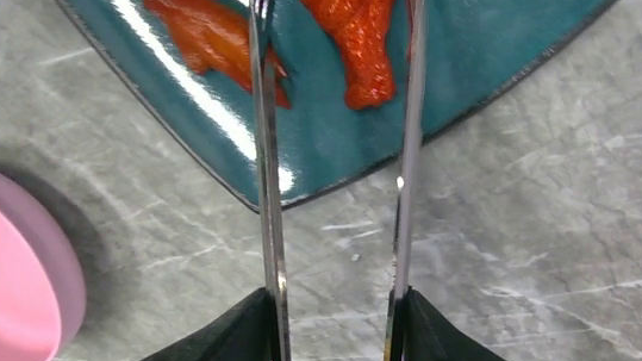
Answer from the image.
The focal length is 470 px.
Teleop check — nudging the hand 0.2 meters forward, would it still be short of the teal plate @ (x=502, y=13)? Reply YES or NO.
NO

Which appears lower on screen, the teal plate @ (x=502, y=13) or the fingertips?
the fingertips

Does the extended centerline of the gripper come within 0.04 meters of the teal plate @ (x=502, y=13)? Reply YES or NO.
NO

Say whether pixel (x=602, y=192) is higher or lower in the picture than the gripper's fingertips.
higher

